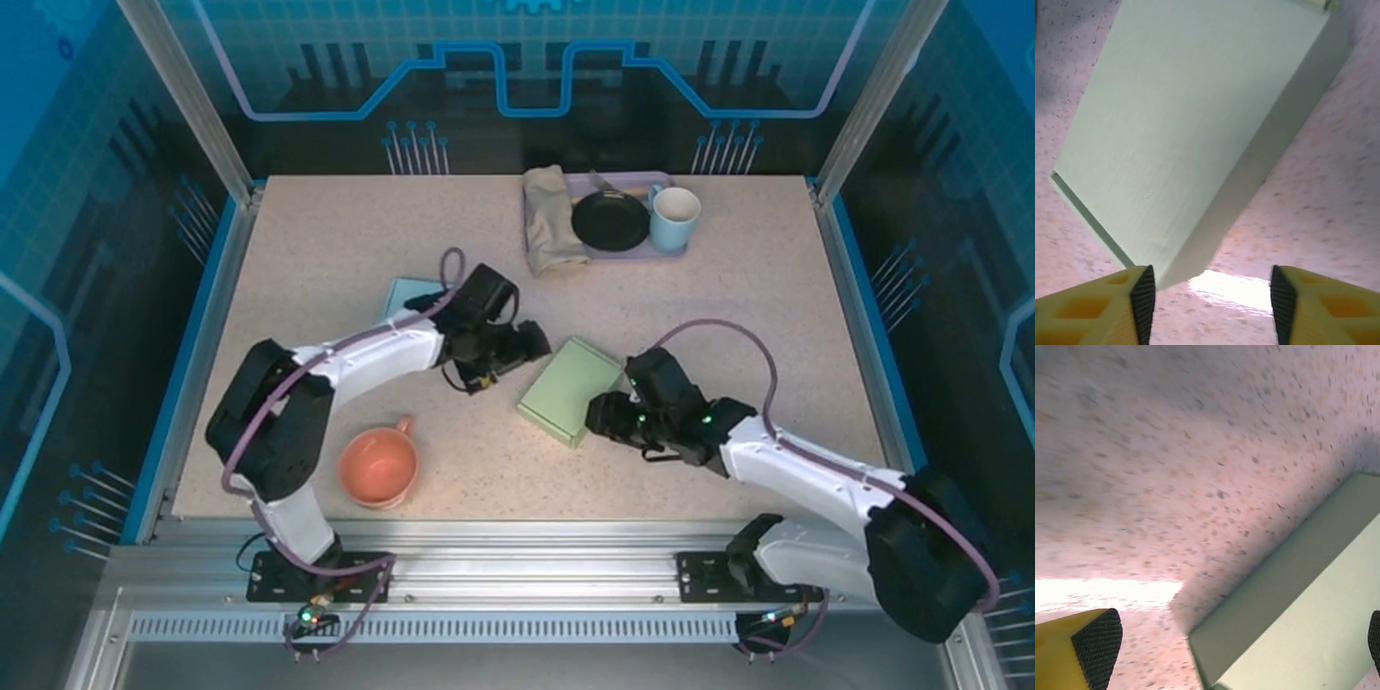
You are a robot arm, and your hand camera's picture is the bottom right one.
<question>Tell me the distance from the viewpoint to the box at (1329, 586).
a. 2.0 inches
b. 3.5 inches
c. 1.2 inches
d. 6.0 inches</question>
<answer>d</answer>
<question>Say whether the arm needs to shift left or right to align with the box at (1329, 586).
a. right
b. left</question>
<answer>a</answer>
